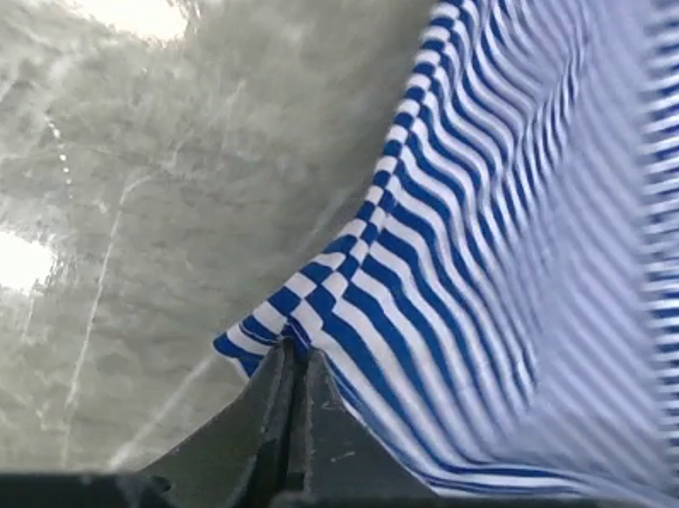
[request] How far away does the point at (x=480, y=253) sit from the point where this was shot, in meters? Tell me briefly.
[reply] The z-distance from the camera to the point at (x=480, y=253) is 0.291 meters.
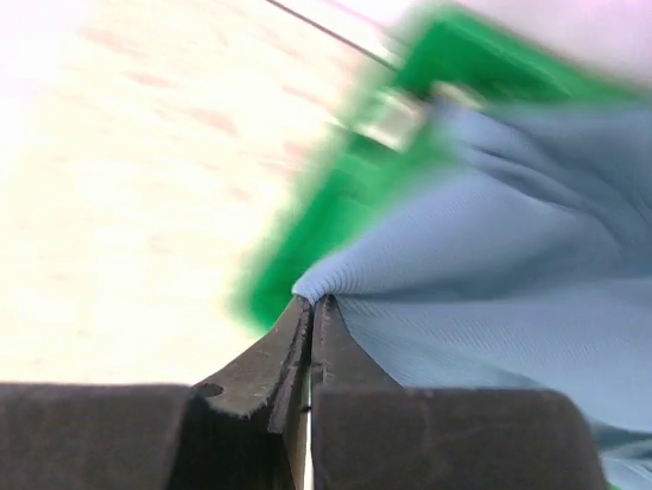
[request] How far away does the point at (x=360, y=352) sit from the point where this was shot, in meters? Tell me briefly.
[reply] The z-distance from the camera to the point at (x=360, y=352) is 0.095 meters.
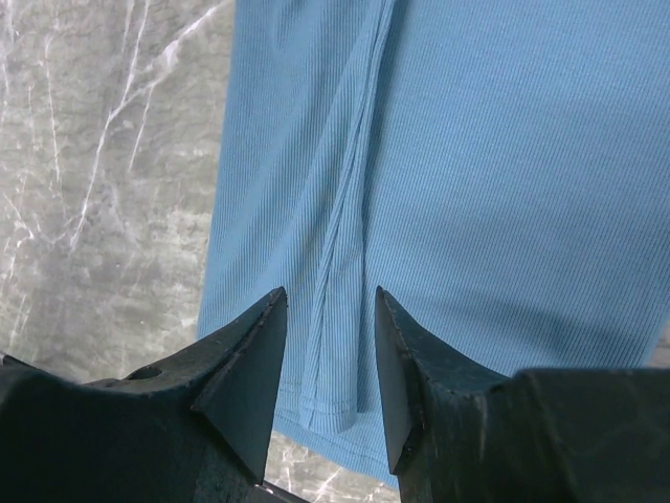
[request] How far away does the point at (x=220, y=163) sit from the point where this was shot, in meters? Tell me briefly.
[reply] The z-distance from the camera to the point at (x=220, y=163) is 0.247 meters.
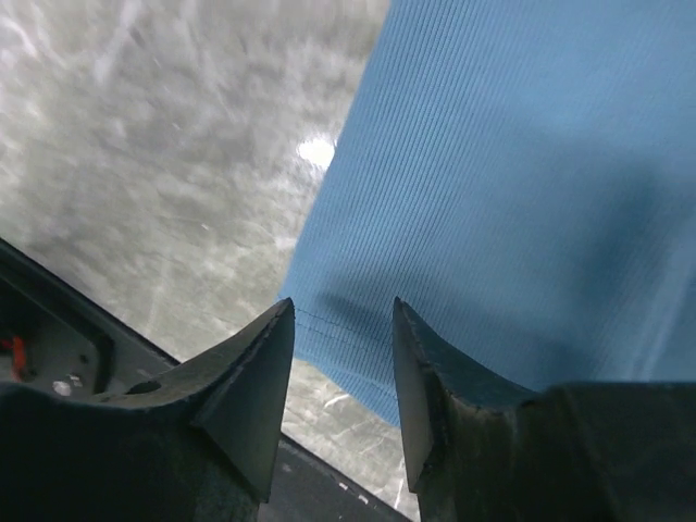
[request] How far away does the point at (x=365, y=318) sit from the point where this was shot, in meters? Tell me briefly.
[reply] The z-distance from the camera to the point at (x=365, y=318) is 0.164 meters.
